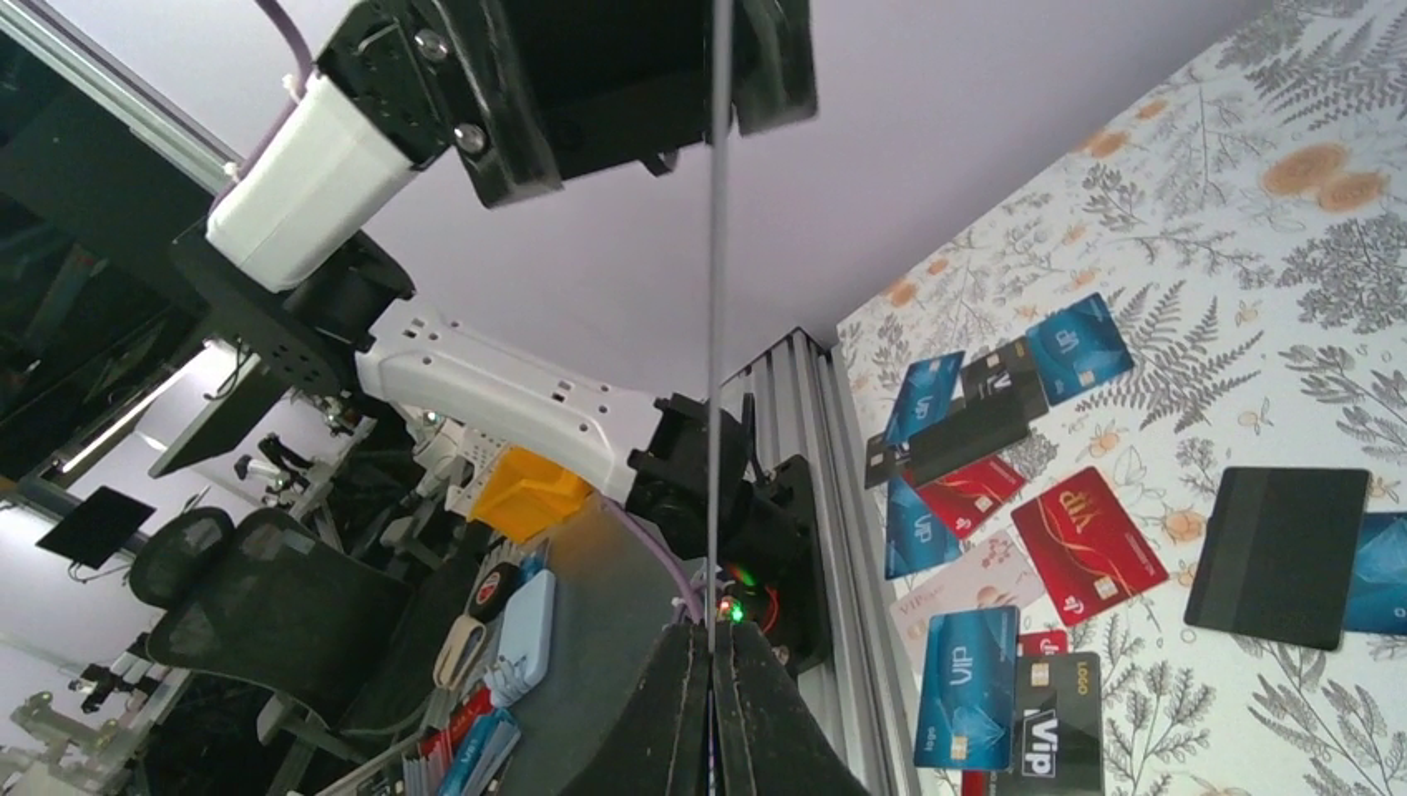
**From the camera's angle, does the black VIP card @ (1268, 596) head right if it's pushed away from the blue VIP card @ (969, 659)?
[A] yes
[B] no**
[A]

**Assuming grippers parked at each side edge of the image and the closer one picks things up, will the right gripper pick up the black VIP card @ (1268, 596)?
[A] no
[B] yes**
[B]

